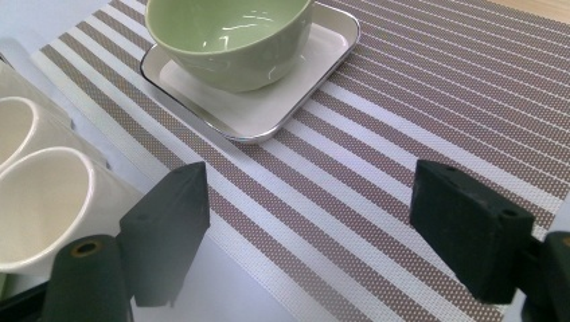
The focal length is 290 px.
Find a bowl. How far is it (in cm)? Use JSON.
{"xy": [252, 27], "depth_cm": 25.8}
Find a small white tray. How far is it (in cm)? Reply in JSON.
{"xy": [246, 116], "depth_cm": 22.8}
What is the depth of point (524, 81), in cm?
21.3
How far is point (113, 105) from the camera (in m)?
0.26
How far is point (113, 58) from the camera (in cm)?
28.9
